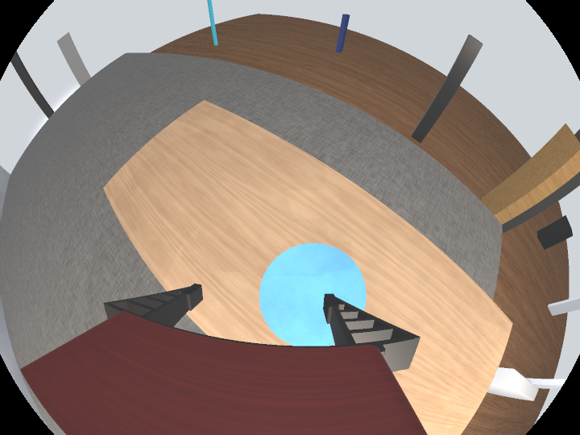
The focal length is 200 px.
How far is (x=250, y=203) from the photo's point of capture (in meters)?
0.19

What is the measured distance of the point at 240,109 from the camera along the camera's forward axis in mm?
251

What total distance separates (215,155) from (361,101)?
167.3cm

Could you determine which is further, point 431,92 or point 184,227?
point 431,92

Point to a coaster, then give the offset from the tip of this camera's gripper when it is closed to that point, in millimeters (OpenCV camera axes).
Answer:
(304,291), offset (31, 11, 42)

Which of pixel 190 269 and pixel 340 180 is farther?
pixel 340 180

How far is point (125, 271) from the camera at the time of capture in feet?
0.51

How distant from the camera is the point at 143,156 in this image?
21.4 cm

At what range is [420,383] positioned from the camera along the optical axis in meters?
0.12

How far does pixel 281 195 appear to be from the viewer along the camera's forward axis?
0.644 ft

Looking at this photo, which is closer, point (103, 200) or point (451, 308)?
point (451, 308)

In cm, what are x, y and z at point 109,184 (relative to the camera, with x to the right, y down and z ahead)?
(-25.2, -4.7, 19.6)

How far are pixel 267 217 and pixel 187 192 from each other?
0.308 feet

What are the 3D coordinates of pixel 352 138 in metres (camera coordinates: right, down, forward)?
(0.080, -0.101, 0.235)

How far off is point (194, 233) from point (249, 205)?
6.1 cm

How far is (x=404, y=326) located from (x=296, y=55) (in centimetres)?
256.4

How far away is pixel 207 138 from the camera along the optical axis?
22.6 cm

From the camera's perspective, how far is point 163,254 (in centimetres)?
16.6
